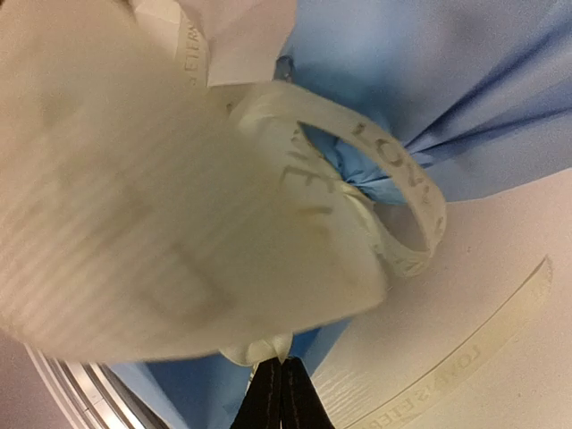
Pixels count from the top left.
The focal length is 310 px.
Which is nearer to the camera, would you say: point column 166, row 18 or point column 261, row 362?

point column 261, row 362

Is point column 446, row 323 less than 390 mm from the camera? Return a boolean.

true

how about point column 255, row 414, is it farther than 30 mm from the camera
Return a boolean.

true

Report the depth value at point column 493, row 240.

about 158 mm

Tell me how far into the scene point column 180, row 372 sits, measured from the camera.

about 113 mm

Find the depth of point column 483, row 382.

about 150 mm

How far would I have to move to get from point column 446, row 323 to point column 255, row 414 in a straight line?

about 146 mm

